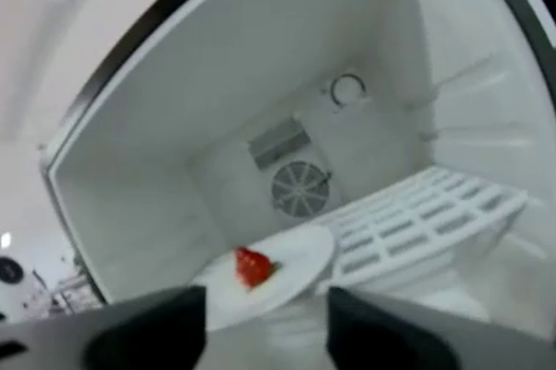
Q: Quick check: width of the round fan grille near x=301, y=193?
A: 82 mm
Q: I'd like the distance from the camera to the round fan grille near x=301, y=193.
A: 308 mm
